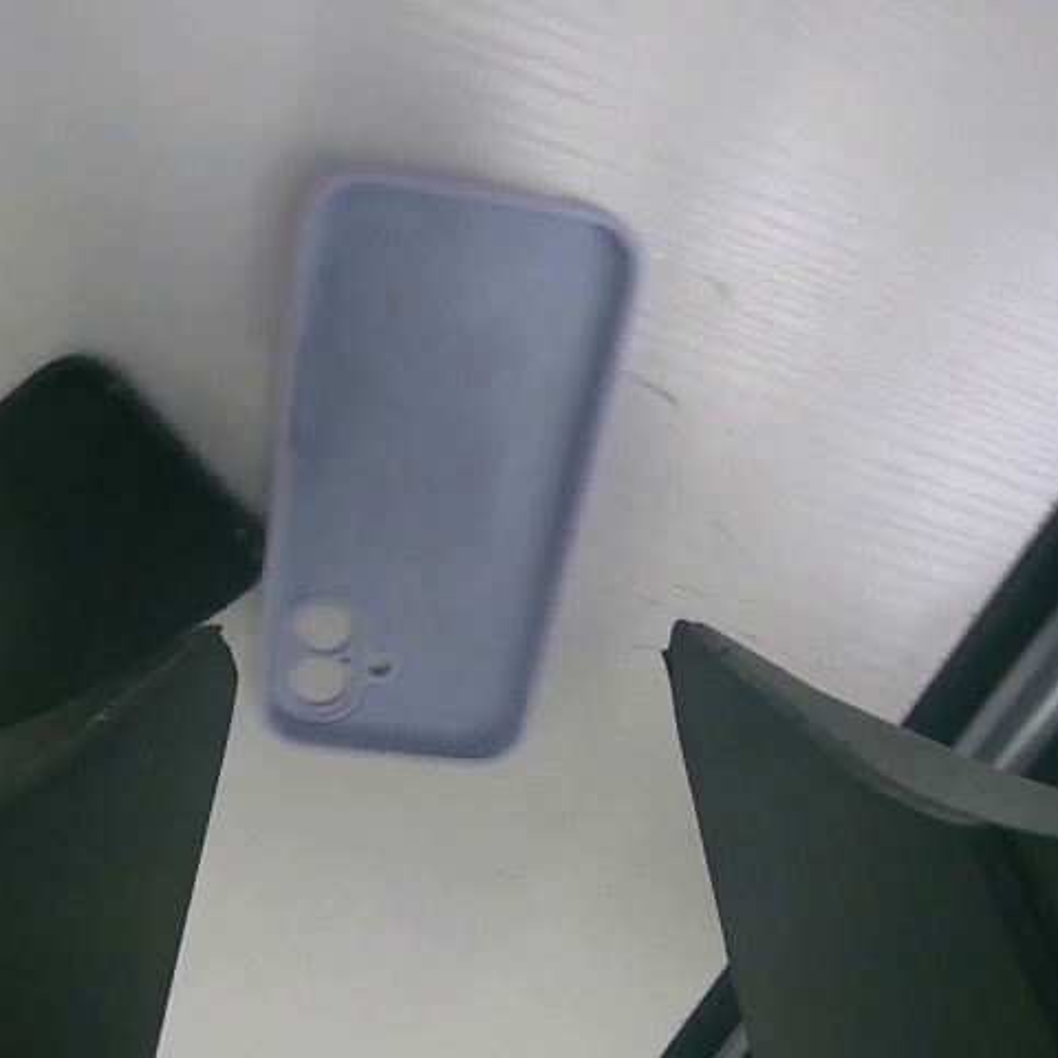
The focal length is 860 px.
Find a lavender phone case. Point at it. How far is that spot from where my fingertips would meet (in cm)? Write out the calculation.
Where the fingertips would meet: pixel (450, 642), depth ≈ 14.9 cm
Lavender phone case: pixel (463, 309), depth ≈ 19.5 cm
Forward = object depth − fingertip depth = 19.5 − 14.9 = 4.6 cm
Right of the fingertips ≈ 0.3 cm
Down from the fingertips ≈ -7.0 cm
Total distance = √(forward² + right² + down²) = √(4.6² + 0.3² + (-7.0)²) = 8.4 cm
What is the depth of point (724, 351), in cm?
20.5
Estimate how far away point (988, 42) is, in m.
0.179
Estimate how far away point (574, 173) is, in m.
0.187
